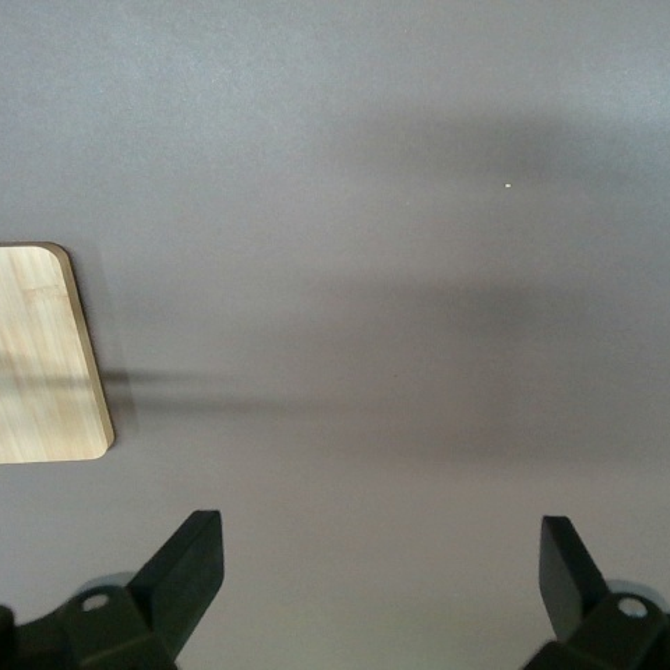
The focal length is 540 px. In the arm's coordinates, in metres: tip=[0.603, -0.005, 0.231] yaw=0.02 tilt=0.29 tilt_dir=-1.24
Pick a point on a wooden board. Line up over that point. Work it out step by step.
Wooden board: at (35, 404)
Where the gripper would land: (370, 311)
Error right in the image ≈ -0.240 m
Error up in the image ≈ -0.055 m
Image right, in the arm's axes = (cos(yaw), sin(yaw)) = (cos(0.02), sin(0.02)) = (1.000, 0.020)
Image up, in the arm's axes = (-sin(yaw), cos(yaw)) = (-0.020, 1.000)
Move = error right · image right + error up · image up = -0.240 · (1.000, 0.020) + (-0.055) · (-0.020, 1.000) = (-0.239, -0.060) m
New position = tip + move = (0.603, -0.005) + (-0.239, -0.060) = (0.364, -0.065) m
Distance to move = √((-0.239)² + (-0.060)²) = 0.246 m
Lined up already (within 0.02 m)? 0.246 ≥ 0.02, so no
